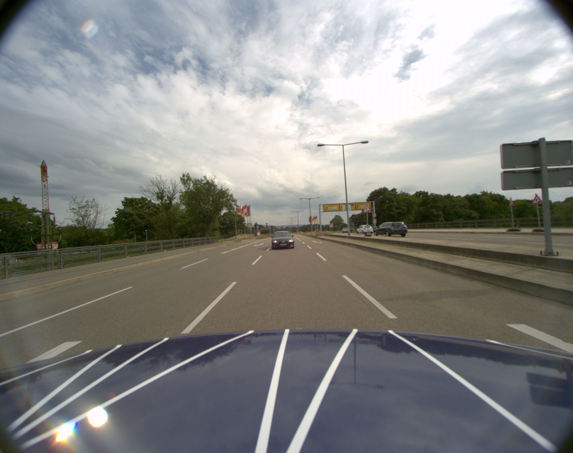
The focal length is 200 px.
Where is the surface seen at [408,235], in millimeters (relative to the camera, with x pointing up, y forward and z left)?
(-660, 18607, -11145)

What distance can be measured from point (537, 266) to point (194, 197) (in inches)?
1209

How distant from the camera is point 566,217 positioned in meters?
16.8

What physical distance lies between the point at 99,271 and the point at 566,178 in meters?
17.3

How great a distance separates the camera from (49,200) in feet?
132

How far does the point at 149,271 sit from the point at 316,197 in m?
50.0

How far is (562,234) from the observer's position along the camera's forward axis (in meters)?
13.8

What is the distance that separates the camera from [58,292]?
22.2 ft

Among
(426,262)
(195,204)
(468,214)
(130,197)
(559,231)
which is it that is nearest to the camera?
(426,262)

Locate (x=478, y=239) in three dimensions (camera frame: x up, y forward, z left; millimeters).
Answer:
(-771, 14814, -14079)

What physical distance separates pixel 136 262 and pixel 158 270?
385 centimetres

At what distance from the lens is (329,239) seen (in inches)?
988

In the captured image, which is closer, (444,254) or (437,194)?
(444,254)

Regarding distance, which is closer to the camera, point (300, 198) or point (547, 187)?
point (547, 187)

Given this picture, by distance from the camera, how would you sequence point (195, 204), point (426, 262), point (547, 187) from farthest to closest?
point (195, 204) → point (426, 262) → point (547, 187)

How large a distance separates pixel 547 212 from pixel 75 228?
221 feet

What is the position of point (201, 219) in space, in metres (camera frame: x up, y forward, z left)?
(1.61, 33.65, 14.49)

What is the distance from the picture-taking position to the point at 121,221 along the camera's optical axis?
163ft

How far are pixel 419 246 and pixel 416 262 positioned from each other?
8.12ft

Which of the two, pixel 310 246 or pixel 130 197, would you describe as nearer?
pixel 310 246

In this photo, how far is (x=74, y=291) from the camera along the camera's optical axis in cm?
688

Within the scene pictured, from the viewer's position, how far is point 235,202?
32937mm

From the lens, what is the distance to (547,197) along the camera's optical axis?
503 centimetres
